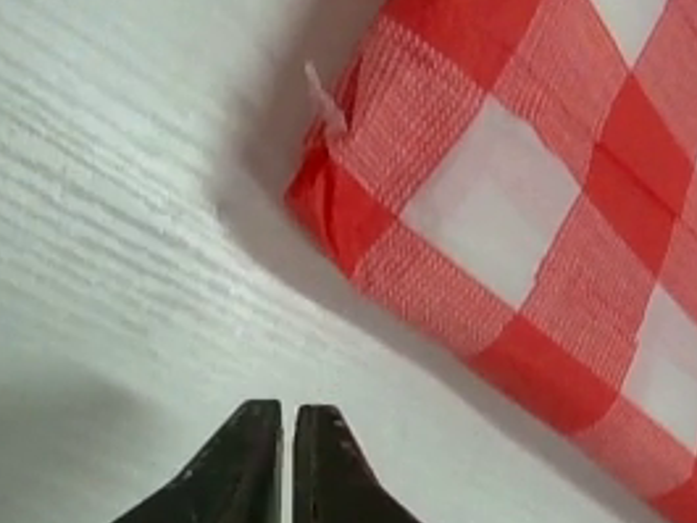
the spot at pixel (669, 366) distance from lens (m):
0.21
the spot at pixel (261, 258) distance from lens (m):
0.17
range to the spot at pixel (122, 350) (m):
0.16
the spot at pixel (445, 455) depth beyond the spot at pixel (82, 32) (m):
0.05
